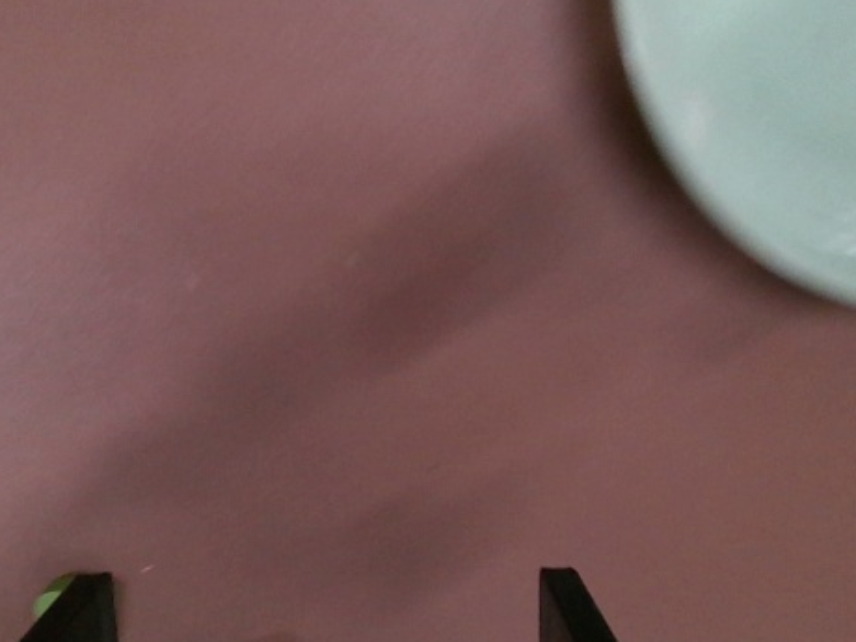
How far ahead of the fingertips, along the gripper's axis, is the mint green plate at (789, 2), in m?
It's 0.035 m.
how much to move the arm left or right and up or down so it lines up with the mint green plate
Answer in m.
Needs 0.118 m to the right and 0.139 m up to point at the mint green plate.
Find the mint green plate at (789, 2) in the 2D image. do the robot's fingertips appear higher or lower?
In the 2D image, the robot's fingertips appear lower than the mint green plate at (789, 2).
